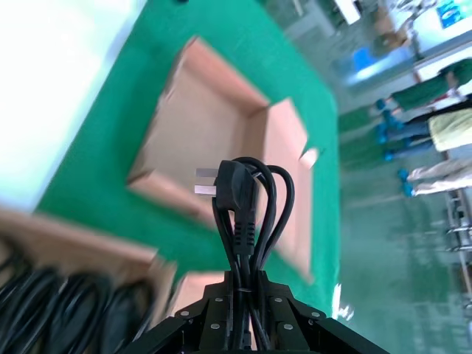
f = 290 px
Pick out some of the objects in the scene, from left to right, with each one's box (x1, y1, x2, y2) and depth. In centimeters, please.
- open cardboard box: [0, 209, 176, 326], 28.5 cm
- open cardboard box: [128, 38, 316, 280], 47.9 cm

